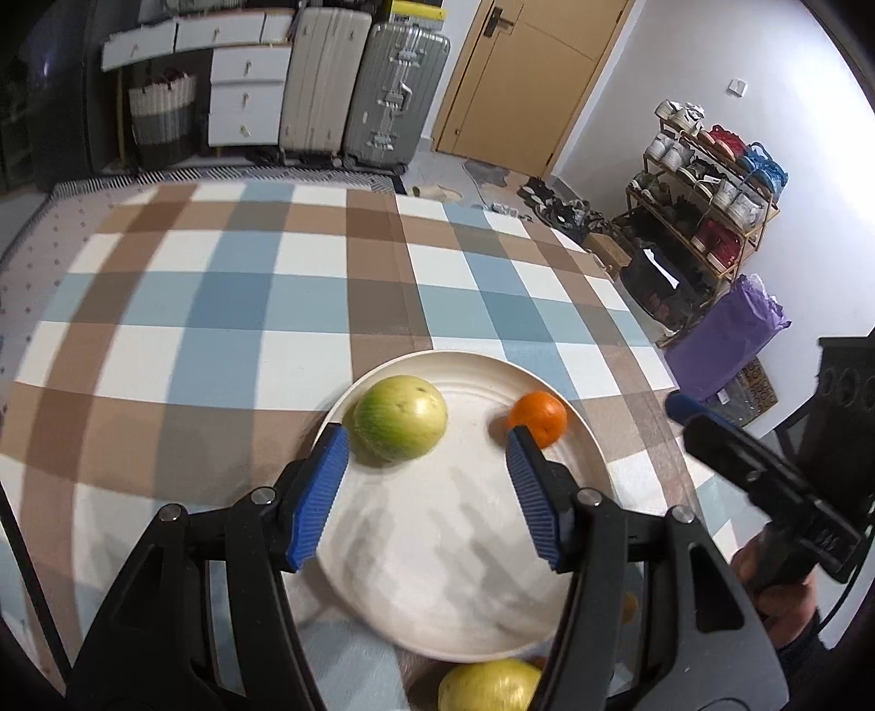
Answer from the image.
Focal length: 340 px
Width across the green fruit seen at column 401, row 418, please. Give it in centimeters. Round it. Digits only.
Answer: 5
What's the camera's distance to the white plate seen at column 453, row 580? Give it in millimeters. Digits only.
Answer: 154
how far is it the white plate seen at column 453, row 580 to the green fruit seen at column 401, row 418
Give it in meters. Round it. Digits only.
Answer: 0.10
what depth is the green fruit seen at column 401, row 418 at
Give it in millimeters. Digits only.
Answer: 162
